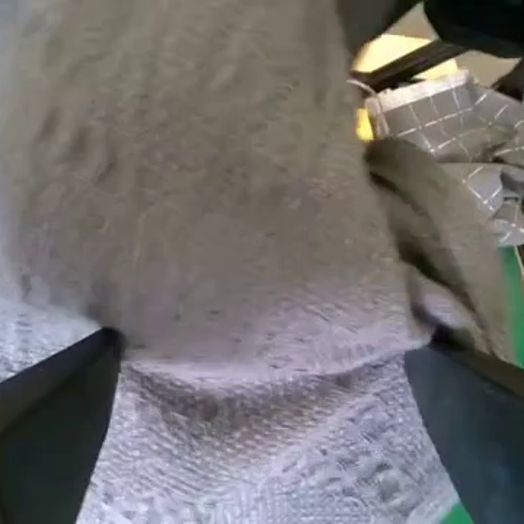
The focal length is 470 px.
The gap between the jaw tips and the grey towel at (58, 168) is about 6.0 cm.
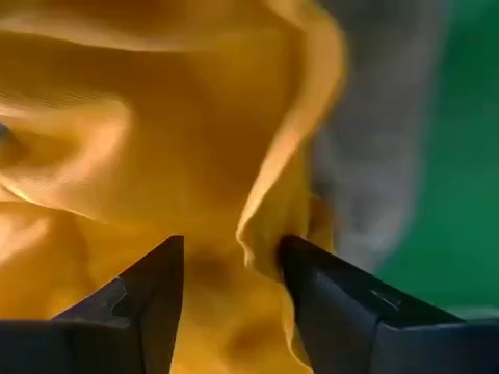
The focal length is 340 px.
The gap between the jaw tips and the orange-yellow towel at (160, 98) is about 5.5 cm.
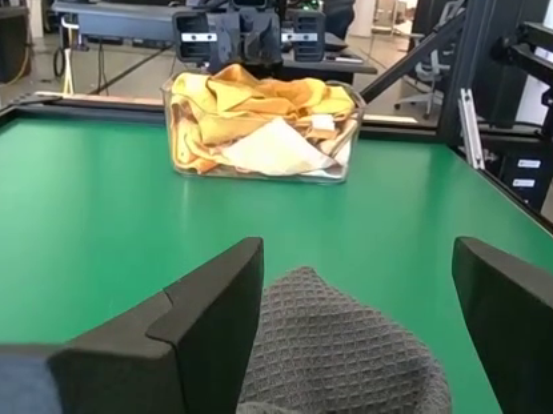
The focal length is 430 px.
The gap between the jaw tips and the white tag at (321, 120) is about 44.5 cm.
